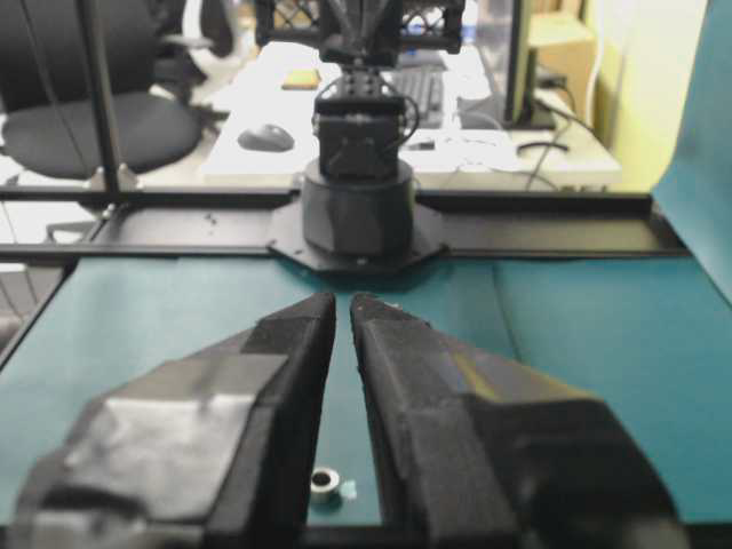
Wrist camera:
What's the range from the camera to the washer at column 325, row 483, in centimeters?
Somewhere near 50.4 cm.
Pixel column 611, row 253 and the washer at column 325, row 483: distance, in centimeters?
About 43.6 cm, straight-line.
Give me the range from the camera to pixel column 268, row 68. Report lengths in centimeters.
It's about 148.9 cm away.
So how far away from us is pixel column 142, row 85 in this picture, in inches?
The camera is 75.6 in from pixel column 142, row 85.
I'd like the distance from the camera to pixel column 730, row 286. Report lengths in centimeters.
69.6 cm, roughly.
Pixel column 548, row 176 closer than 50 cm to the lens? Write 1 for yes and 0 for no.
0
